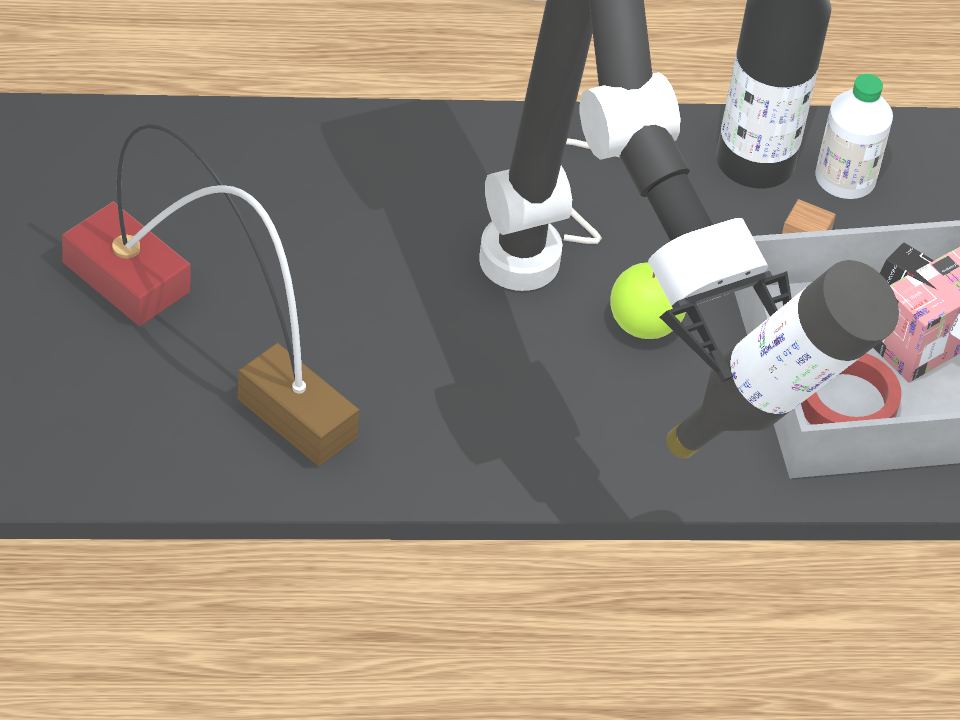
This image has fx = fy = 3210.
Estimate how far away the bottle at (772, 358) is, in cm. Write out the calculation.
True span ≈ 7.5 cm
Edge pixels: (752, 331), (804, 399)
Apparent span = √((804 − 752)² + (399 − 331)²) = 86 px
Distance = focal length × true span / apparent span = 3210 × 7.5 / 86 = 279.9 cm
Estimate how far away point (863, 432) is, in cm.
317.9
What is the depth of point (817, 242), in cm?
333.8
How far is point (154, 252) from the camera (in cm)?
327.8
